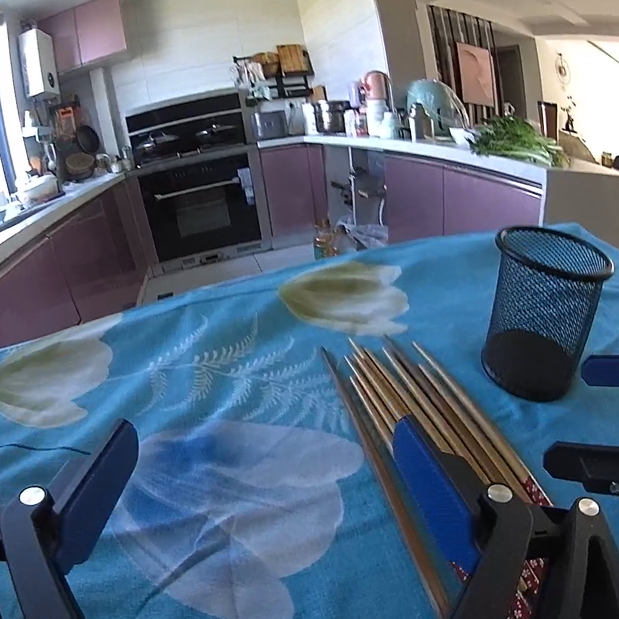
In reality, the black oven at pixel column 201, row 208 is 75.7 centimetres wide.
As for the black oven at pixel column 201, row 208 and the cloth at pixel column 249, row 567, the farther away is the black oven.
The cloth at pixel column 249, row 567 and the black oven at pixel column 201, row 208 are 245.2 centimetres apart.
